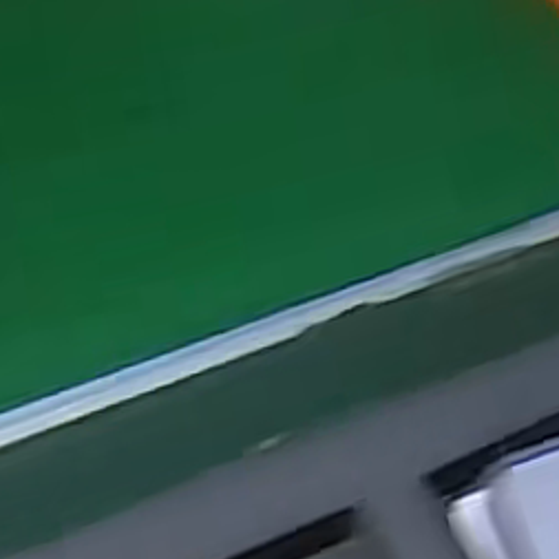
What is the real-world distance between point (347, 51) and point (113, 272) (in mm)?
185

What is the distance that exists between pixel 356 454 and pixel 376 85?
0.45 meters

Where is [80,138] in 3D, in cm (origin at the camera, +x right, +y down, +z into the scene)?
(-11.5, -8.3, 82.0)

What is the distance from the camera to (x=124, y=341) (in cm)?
80.5

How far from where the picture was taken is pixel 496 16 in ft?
2.36

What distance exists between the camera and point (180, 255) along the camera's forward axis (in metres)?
0.80

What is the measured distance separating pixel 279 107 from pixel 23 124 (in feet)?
0.50

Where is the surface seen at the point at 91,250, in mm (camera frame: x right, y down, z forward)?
(-107, -17, 814)

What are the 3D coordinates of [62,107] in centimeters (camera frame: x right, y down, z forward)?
(-12.6, -10.1, 82.0)

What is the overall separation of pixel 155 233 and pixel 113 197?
0.109 feet

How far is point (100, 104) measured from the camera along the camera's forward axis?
0.82 m

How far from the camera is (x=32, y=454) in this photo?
0.45 m

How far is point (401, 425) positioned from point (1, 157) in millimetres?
523

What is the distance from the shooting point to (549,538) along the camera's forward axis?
0.33 m

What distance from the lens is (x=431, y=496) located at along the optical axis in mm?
331

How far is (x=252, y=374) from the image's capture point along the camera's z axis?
46.9 centimetres

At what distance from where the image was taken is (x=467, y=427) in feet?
1.13

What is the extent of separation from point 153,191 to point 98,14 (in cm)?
10.9
